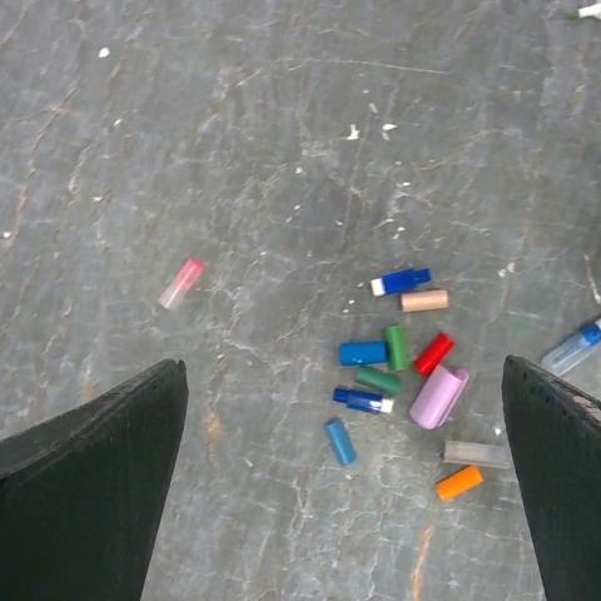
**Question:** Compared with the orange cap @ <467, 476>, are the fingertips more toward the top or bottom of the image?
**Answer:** The fingertips are closer to the top edge than the orange cap @ <467, 476>.

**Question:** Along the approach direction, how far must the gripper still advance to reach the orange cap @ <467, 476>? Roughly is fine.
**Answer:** Estimated 6 cm.

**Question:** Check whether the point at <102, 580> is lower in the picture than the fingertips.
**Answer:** Yes.

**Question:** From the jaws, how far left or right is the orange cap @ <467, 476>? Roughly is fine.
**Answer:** For the orange cap @ <467, 476>: 8 cm right.

